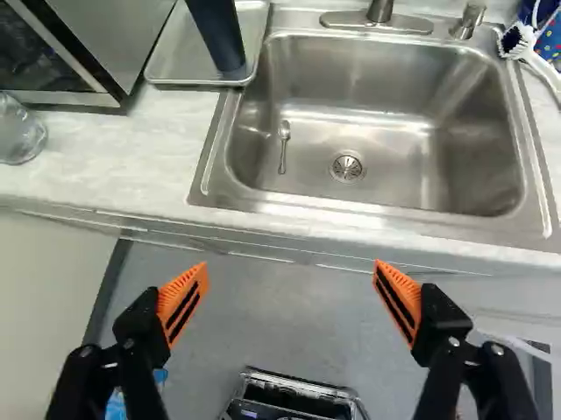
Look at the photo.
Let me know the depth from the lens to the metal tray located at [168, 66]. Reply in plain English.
Judging by eye, the metal tray located at [168, 66] is 44.8 centimeters from the camera.
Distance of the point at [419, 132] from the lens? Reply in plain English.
In camera coordinates, the point at [419, 132] has a depth of 62.4 centimeters.
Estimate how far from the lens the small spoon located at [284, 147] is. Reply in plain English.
The distance between the lens and the small spoon located at [284, 147] is 63.3 centimeters.
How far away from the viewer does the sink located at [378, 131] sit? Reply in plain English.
The distance between the lens and the sink located at [378, 131] is 63.1 centimeters.
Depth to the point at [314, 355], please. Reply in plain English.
The point at [314, 355] has a depth from the camera of 103.3 centimeters.
